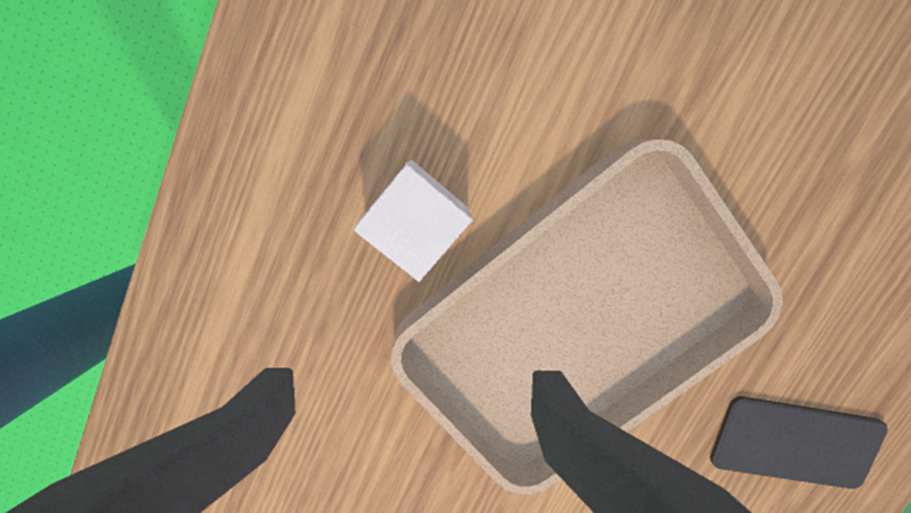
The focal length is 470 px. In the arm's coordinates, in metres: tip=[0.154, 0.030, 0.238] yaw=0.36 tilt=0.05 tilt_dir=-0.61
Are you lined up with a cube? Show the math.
Cube: pixel (414, 221)
Where the gripper would land: (428, 240)
Offset right in the picture ~ -0.009 m
Offset up in the picture ~ 0.013 m
Picture right, in the arm's axes = (cos(yaw), sin(yaw)) = (cos(0.36), sin(0.36)) = (0.936, 0.352)
Picture up, in the arm's axes = (-sin(yaw), cos(yaw)) = (-0.352, 0.936)
Move = offset right * picture right + offset up * picture up = -0.009 * (0.936, 0.352) + 0.013 * (-0.352, 0.936) = (-0.013, 0.009) m
New position = tip + move = (0.154, 0.030) + (-0.013, 0.009) = (0.141, 0.039) m
Distance to move = sqrt((-0.013)**2 + 0.009**2) = 0.016 m
Lined up (within 0.02 m)? 0.016 < 0.02, so yes
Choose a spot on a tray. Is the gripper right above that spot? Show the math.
Tray: pixel (590, 309)
Where the gripper would land: (428, 240)
Offset right in the picture ~ 0.135 m
Offset up in the picture ~ -0.070 m
Picture right, in the arm's axes = (cos(yaw), sin(yaw)) = (cos(0.36), sin(0.36)) = (0.936, 0.352)
Picture up, in the arm's axes = (-sin(yaw), cos(yaw)) = (-0.352, 0.936)
Move = offset right * picture right + offset up * picture up = 0.135 * (0.936, 0.352) + (-0.070) * (-0.352, 0.936) = (0.151, -0.018) m
New position = tip + move = (0.154, 0.030) + (0.151, -0.018) = (0.305, 0.012) m
Distance to move = sqrt(0.151**2 + (-0.018)**2) = 0.152 m
Lined up (within 0.02 m)? 0.152 >= 0.02, so no
